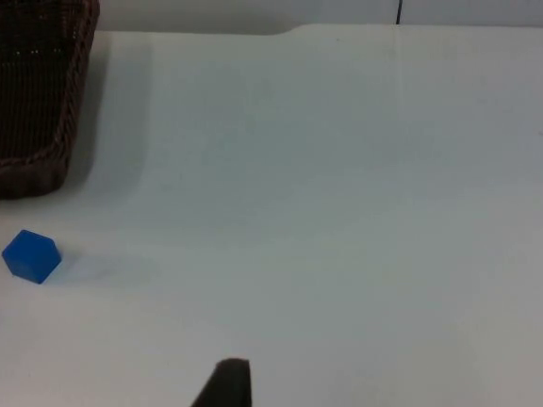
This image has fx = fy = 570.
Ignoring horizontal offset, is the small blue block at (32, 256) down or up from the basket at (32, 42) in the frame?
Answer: down
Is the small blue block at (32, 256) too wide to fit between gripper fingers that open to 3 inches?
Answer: no
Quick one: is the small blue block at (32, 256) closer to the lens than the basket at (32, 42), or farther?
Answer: closer
